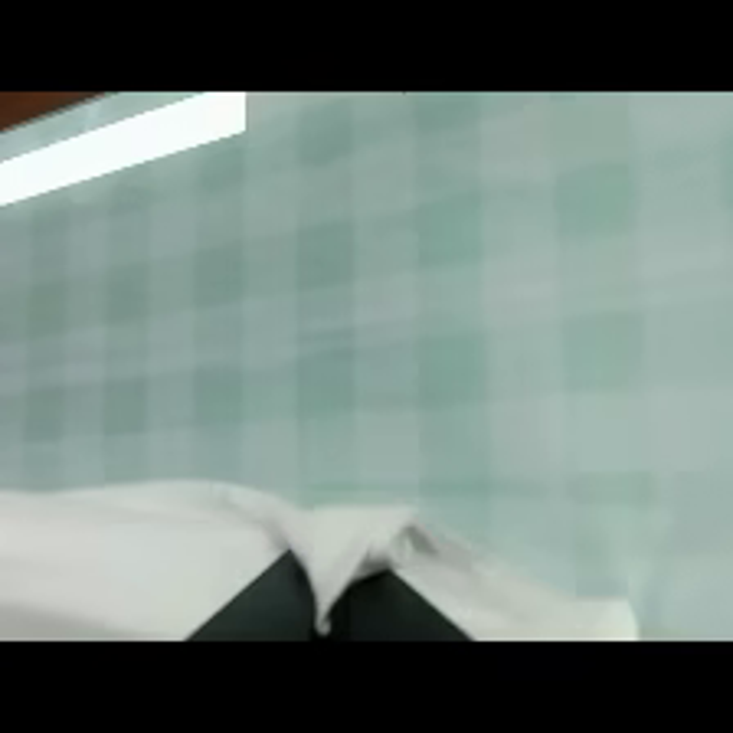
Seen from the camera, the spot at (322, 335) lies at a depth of 45cm.
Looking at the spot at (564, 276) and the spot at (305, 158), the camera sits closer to the spot at (564, 276).
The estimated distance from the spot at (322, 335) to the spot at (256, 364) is 5cm.
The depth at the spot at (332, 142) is 47cm.
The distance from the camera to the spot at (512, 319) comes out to 40cm.
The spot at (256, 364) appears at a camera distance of 47cm.
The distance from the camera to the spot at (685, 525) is 35cm.
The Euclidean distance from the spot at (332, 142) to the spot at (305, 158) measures 2cm.
